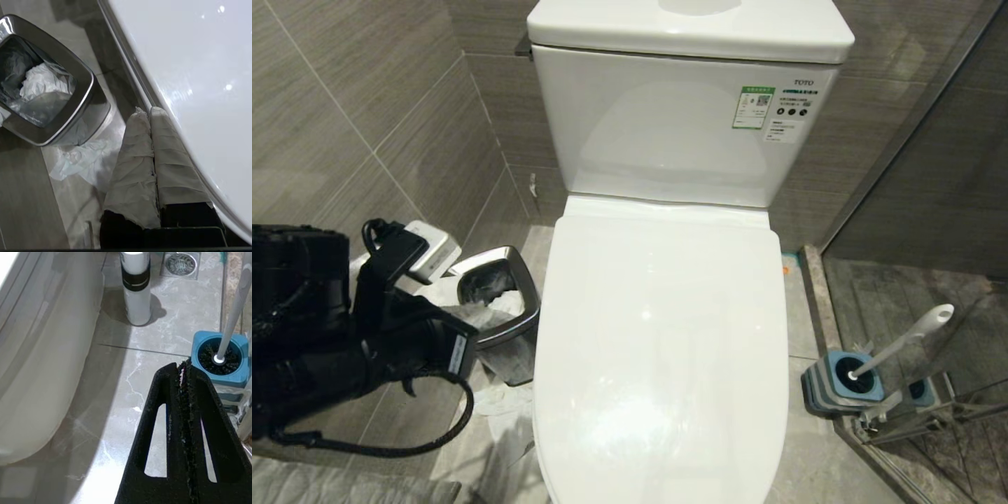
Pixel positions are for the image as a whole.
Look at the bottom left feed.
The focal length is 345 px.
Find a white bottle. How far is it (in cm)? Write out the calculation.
Location: (136, 278)
Endpoints: (121, 271), (150, 271)
Size in the image = 150 − 121 = 29 px
Actual size ≈ 5.8 cm
Distance = focal length × actual size ÷ size in the image = 345 × 5.8 ÷ 29 = 69.0 cm
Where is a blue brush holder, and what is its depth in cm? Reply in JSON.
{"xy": [221, 362], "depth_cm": 60.8}
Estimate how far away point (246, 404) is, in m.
0.610
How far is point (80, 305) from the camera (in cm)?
73.1
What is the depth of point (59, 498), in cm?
67.8
